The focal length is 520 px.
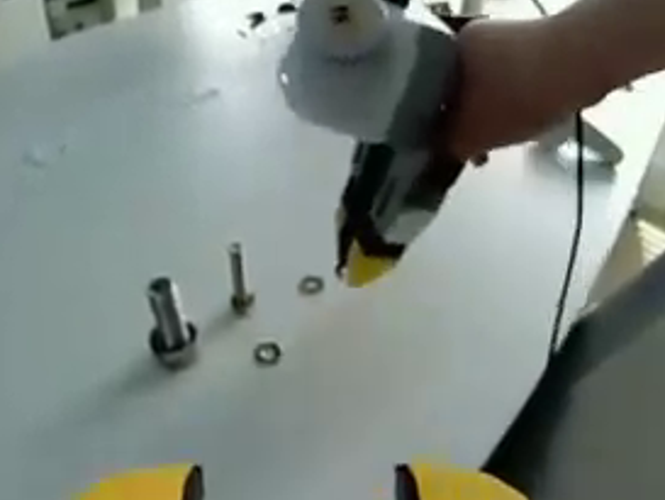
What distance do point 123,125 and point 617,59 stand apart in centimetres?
61.9

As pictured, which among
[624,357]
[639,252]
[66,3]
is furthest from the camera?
[66,3]

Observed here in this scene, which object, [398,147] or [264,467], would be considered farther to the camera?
[264,467]

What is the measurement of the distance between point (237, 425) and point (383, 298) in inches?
6.20

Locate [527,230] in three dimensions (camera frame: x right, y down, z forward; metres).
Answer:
(0.193, -0.019, 0.487)

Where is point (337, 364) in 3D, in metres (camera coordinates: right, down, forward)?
(0.004, 0.080, 0.357)

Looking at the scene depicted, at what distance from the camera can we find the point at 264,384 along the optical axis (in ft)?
1.120

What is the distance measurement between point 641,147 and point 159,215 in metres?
0.670

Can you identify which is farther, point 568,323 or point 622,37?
point 568,323

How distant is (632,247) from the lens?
166.3 centimetres

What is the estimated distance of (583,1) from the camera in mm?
196

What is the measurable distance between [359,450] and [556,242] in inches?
11.57

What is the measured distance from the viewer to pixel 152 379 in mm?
336

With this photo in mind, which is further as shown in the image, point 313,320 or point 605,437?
point 313,320

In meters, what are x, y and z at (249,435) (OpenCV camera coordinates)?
(-0.051, 0.117, 0.308)

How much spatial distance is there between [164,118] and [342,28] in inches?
20.53

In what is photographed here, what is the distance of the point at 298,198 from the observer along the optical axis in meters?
0.514

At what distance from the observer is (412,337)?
37.8cm

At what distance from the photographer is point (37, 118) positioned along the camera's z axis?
0.673m

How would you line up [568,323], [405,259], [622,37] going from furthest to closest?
[405,259], [568,323], [622,37]

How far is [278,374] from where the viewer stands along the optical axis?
34.7 cm

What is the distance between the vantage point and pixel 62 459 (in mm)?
279

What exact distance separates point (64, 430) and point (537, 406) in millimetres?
324
